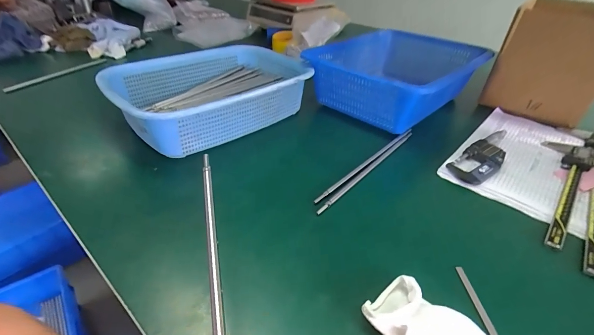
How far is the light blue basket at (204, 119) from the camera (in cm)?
56.1
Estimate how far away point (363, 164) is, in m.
0.47
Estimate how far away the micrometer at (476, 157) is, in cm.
48.5
